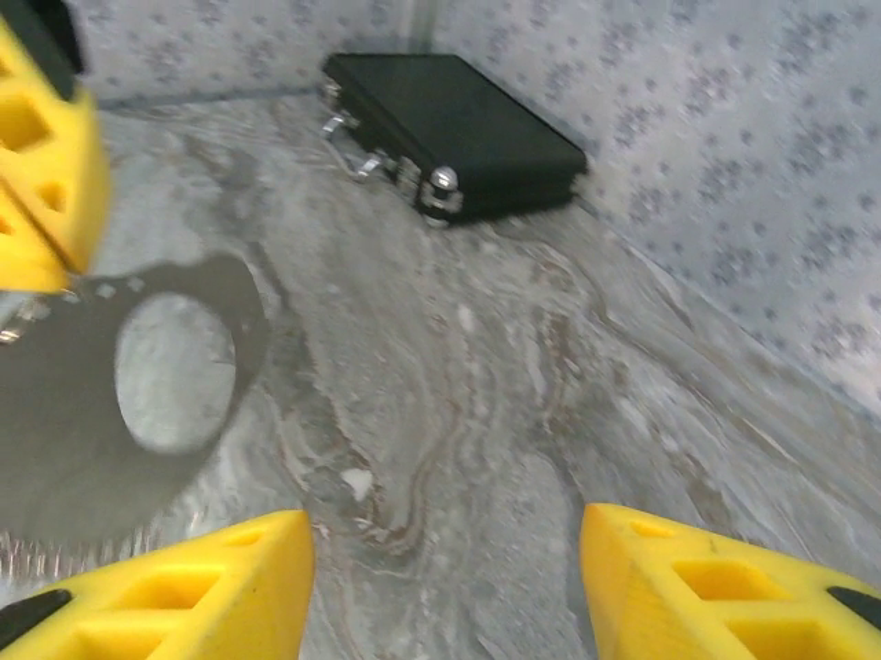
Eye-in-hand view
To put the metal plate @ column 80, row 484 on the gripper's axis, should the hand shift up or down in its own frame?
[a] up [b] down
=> [b]
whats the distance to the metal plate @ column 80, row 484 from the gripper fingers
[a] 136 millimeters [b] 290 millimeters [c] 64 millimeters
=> [b]
